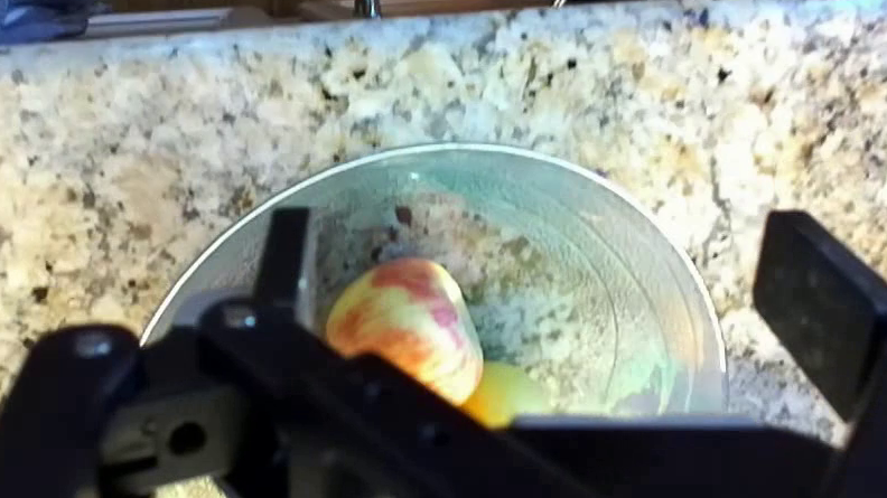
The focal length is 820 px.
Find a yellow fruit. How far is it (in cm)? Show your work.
Position in the image: (398, 318)
Endpoints: (345, 289), (480, 348)
Apparent span = √((480 − 345)² + (348 − 289)²) = 147 px
Actual span ≈ 7.1 cm
Distance from the camera = focal length × actual span / apparent span = 820 × 7.1 / 147 = 39.6 cm
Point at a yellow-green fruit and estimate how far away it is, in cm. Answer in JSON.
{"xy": [507, 396], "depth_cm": 42.9}
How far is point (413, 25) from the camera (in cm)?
44.3
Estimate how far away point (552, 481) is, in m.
0.076
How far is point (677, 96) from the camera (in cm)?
47.3
